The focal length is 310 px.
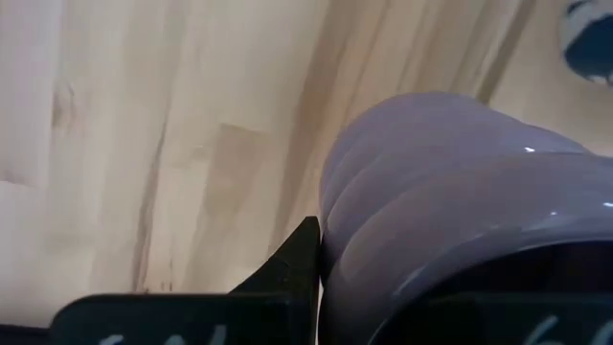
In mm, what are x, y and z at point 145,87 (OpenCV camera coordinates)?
(-139, -76, 270)

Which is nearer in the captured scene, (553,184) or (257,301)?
(257,301)

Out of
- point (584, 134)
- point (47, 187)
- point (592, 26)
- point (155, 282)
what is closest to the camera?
point (592, 26)

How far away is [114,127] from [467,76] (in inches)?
13.60

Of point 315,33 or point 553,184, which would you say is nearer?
point 553,184

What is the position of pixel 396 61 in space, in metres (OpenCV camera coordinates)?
(0.089, -0.109, 0.300)

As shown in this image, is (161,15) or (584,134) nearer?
(161,15)

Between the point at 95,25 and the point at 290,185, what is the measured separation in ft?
0.711

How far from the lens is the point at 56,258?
307 millimetres

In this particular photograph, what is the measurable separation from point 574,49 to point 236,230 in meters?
0.299

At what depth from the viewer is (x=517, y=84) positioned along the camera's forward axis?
331 mm

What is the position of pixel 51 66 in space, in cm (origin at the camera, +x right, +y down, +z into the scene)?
(-20.8, -8.9, 25.3)

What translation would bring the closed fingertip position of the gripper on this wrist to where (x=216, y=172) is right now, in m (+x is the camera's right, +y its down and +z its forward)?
(-0.097, -0.021, 0.197)

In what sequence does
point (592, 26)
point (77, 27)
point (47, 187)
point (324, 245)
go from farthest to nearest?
point (47, 187)
point (77, 27)
point (592, 26)
point (324, 245)

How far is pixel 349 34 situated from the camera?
11.20 inches

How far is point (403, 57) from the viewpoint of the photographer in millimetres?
300

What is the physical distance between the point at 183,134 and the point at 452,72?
272 millimetres

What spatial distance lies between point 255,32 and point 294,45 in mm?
36

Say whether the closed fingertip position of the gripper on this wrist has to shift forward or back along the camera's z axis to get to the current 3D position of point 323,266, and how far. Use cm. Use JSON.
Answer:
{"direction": "back", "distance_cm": 2.0}

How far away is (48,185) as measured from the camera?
0.928ft

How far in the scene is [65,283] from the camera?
31.7 centimetres

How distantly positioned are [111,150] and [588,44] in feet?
1.126

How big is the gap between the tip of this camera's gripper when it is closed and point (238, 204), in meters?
0.227

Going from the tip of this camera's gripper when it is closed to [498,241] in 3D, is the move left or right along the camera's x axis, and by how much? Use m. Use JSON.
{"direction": "right", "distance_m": 0.029}

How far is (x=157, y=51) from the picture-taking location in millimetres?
262

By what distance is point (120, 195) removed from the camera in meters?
0.297

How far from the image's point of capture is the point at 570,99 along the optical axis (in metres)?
0.348
